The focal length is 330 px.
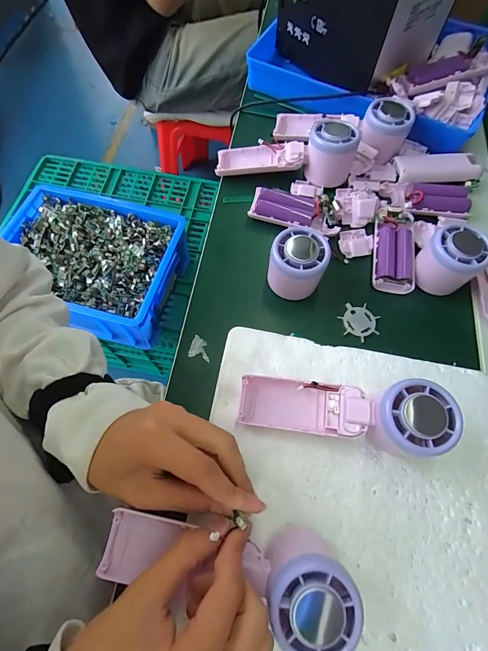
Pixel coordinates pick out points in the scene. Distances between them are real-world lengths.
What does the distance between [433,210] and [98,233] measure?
58.9 centimetres

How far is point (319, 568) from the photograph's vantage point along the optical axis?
0.654 feet

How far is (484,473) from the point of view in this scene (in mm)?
277

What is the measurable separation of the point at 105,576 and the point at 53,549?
5.7 cm

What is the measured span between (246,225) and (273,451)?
10.33 inches

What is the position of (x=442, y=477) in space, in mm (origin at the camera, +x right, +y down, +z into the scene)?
(165, 127, 277)

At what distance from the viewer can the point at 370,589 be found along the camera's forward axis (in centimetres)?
24.4

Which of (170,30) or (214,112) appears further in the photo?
(214,112)

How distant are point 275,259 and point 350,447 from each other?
182 millimetres

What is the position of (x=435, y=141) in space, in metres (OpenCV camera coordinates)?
(0.238, -0.230, 0.418)

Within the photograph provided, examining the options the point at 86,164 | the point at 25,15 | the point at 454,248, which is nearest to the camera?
the point at 454,248

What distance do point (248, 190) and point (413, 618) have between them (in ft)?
1.41

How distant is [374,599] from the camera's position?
9.54 inches

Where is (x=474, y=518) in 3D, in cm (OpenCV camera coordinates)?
(18.3, 15.4, 26.4)

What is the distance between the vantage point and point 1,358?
0.906 ft

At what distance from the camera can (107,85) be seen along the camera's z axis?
4.705 feet

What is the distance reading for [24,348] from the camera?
0.926 feet

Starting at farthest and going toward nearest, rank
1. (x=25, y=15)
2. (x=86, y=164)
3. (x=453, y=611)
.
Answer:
(x=25, y=15)
(x=86, y=164)
(x=453, y=611)

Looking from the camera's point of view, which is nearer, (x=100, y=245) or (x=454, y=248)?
(x=454, y=248)

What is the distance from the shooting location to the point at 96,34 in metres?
0.72

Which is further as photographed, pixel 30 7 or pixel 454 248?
pixel 30 7

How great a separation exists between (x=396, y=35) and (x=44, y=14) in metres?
1.95

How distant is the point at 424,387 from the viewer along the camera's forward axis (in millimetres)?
253
